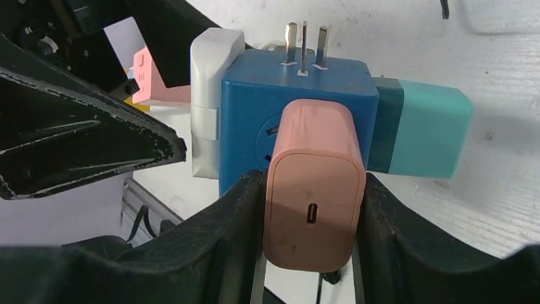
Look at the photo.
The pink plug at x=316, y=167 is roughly 1 inch across.
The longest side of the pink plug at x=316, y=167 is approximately 2 inches.
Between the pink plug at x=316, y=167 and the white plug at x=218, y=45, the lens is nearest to the pink plug.
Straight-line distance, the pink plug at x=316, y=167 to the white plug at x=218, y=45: 3 inches.
